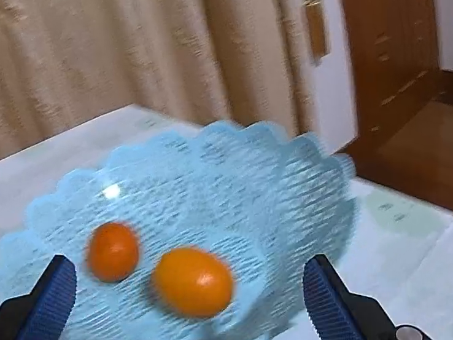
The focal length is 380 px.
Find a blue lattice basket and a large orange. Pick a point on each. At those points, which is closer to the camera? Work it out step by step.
Blue lattice basket: at (263, 200), depth ≈ 25.8 cm
Large orange: at (191, 281), depth ≈ 19.2 cm
Depths: 19.2 < 25.8
Closer to the camera: large orange
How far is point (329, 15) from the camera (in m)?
1.224
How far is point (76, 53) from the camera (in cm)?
77.5
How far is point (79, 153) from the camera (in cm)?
47.4
